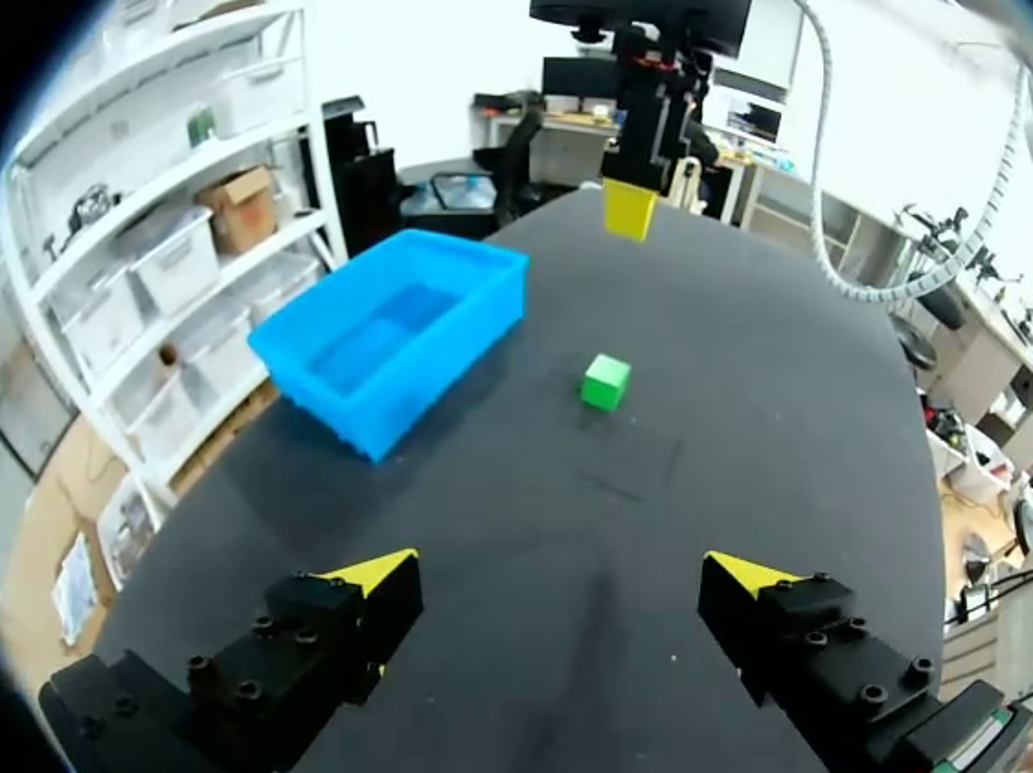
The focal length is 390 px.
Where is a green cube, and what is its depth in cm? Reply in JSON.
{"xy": [607, 377], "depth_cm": 30.6}
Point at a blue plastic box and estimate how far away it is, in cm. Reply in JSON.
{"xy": [374, 342], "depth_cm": 35.6}
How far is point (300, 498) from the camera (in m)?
0.24
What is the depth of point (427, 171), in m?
1.68
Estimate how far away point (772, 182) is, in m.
2.10
